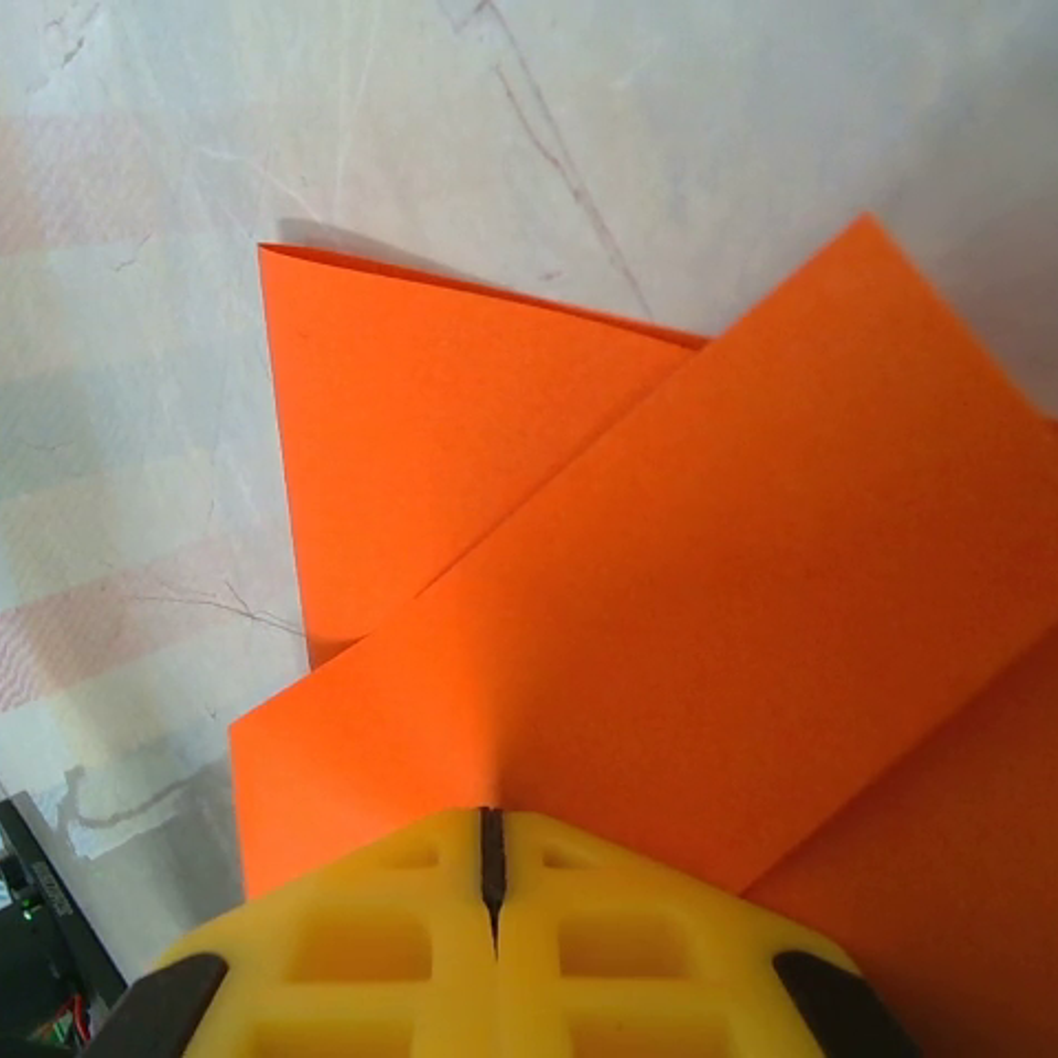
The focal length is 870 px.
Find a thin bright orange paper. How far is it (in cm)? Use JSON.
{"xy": [772, 578], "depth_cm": 5.9}
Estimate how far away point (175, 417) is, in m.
0.128
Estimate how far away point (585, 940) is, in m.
0.071
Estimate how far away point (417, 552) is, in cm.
8.9
